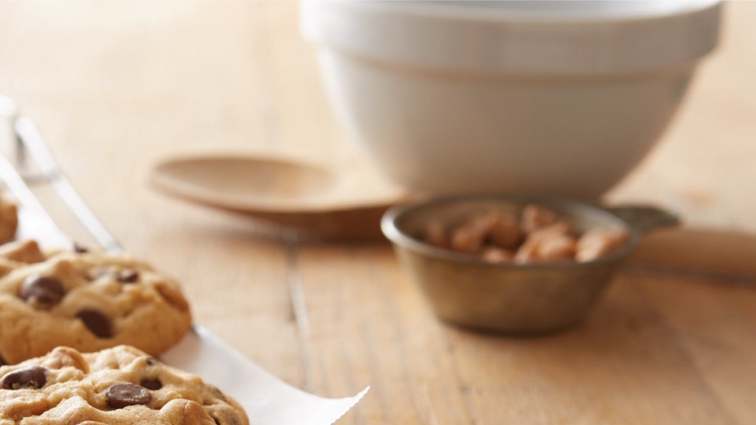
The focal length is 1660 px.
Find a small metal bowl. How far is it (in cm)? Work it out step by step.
Location: (510, 280)
Edge pixels: (402, 266), (678, 222)
Span in pixels = sqrt((678 - 402)^2 + (266 - 222)^2) = 279 px
Real span: about 9.0 cm
Depth = focal length * real span / span in pixels = 1660 * 9.0 / 279 = 53.5 cm
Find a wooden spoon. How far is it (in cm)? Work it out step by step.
Location: (279, 191)
Edge pixels: (153, 171), (403, 198)
Span in pixels = sqrt((403 - 153)^2 + (198 - 171)^2) = 251 px
Real span: about 9.5 cm
Depth = focal length * real span / span in pixels = 1660 * 9.5 / 251 = 62.8 cm
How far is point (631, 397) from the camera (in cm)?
50.4
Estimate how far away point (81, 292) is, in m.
0.484
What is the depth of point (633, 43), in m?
0.548
